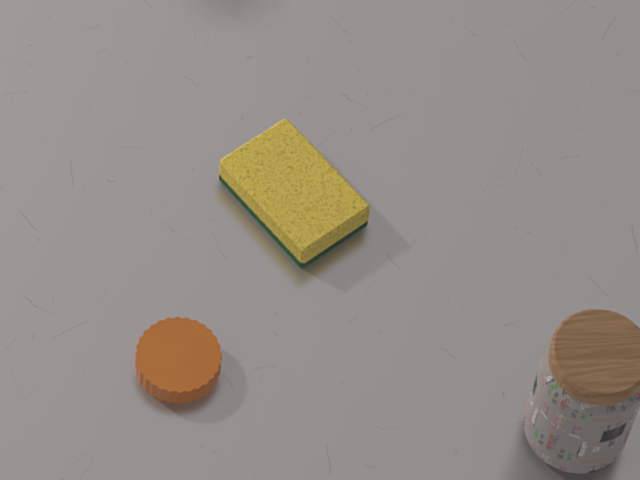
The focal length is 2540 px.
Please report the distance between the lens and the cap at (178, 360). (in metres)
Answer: 1.67
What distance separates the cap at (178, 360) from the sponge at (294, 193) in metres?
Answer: 0.15
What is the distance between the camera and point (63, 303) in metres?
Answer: 1.71
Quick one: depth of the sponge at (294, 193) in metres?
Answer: 1.74
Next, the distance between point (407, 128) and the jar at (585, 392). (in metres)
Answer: 0.30
